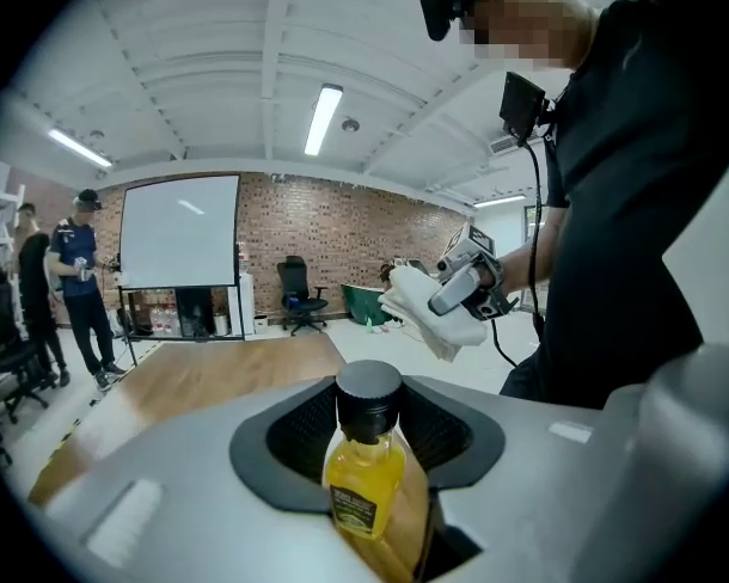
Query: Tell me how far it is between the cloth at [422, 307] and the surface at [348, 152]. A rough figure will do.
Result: 347 centimetres.
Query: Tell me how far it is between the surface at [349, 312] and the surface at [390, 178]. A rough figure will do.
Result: 287 centimetres.
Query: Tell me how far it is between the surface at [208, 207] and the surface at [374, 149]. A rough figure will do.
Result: 267 centimetres.
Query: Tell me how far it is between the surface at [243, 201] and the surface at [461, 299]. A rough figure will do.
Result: 330 centimetres.
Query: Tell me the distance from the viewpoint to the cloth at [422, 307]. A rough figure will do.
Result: 22 centimetres.
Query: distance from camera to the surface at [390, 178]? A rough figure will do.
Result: 339 centimetres.
